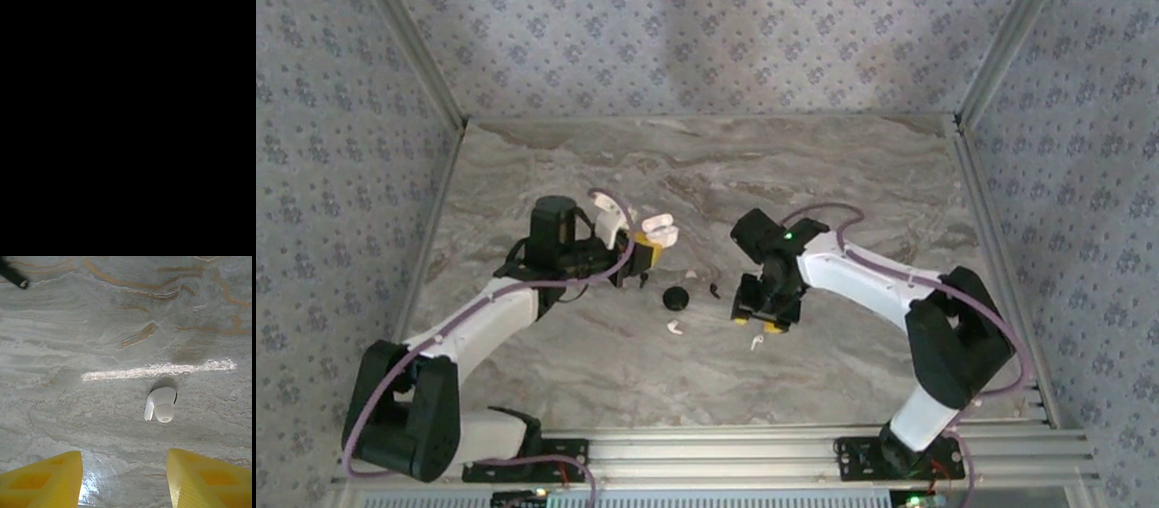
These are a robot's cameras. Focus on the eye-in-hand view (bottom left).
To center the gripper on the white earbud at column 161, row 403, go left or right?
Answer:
right
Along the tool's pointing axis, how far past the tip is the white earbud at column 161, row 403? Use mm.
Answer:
about 42mm
